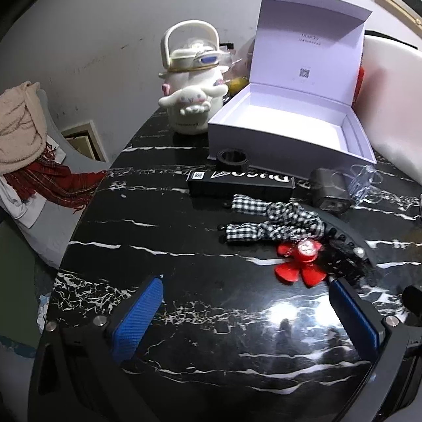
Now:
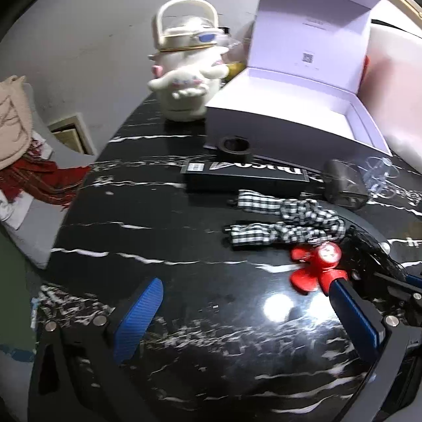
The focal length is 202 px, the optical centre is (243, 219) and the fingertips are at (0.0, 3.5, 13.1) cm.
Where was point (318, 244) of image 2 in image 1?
[299, 240]
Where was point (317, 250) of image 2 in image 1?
[297, 245]
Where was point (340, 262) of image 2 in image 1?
[318, 257]
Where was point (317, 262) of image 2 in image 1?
[298, 256]
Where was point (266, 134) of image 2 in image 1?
[260, 147]
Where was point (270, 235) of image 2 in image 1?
[258, 233]
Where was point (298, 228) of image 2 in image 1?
[282, 227]
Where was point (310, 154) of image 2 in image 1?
[300, 164]
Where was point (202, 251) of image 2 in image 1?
[201, 245]
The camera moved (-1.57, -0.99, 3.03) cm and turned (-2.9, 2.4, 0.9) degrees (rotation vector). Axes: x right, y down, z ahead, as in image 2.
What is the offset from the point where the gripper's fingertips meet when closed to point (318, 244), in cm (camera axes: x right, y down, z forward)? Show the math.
In image 1: (299, 240)
Lens distortion: too large to triangulate
Depth ≈ 15.0 cm
Right of the camera ≈ 5.9 cm
Down from the camera ≈ 2.0 cm
Offset = (right, down, depth) − fingertips = (5.9, 2.0, 15.0) − (0.0, 3.5, 13.1) = (5.9, -1.5, 1.9) cm
Between the fingers? no
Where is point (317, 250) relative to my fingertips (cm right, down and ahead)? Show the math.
In image 1: (297, 245)
Lens distortion: too large to triangulate
Depth ≈ 14.3 cm
Right of the camera ≈ 5.5 cm
Down from the camera ≈ 2.3 cm
Offset = (right, down, depth) − fingertips = (5.5, 2.3, 14.3) − (0.0, 3.5, 13.1) = (5.5, -1.2, 1.2) cm
Between the fingers? no
